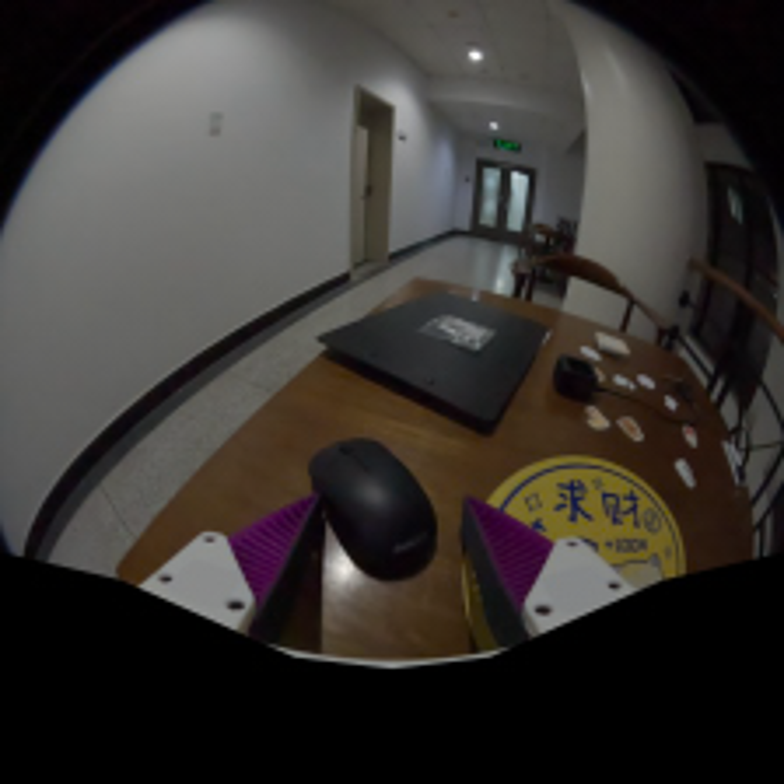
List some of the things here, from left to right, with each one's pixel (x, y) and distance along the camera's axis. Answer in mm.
- black computer mouse: [376, 509]; 136 mm
- black laptop: [467, 358]; 356 mm
- wooden chair: [568, 267]; 1079 mm
- black power adapter: [572, 376]; 312 mm
- small sticker: [593, 414]; 301 mm
- yellow round mouse pad: [600, 502]; 203 mm
- small sticker: [628, 425]; 285 mm

